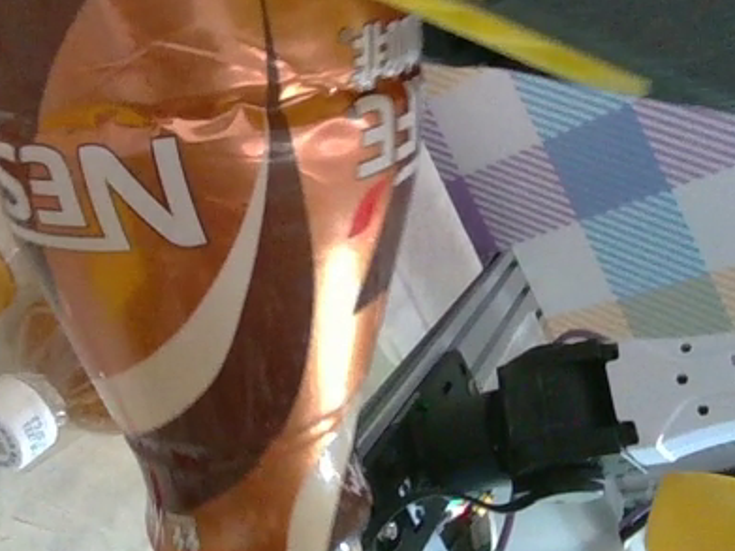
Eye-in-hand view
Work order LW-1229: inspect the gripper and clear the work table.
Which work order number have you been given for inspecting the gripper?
The work order number is LW-1229.
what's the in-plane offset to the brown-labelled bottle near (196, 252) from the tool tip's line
Left by 10 mm and up by 34 mm
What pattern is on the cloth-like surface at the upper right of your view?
A multicoloured checked pattern
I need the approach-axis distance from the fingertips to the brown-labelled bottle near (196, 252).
6 mm
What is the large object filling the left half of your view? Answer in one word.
Bottle
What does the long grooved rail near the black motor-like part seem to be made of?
It seems to be made of metal, probably aluminium.
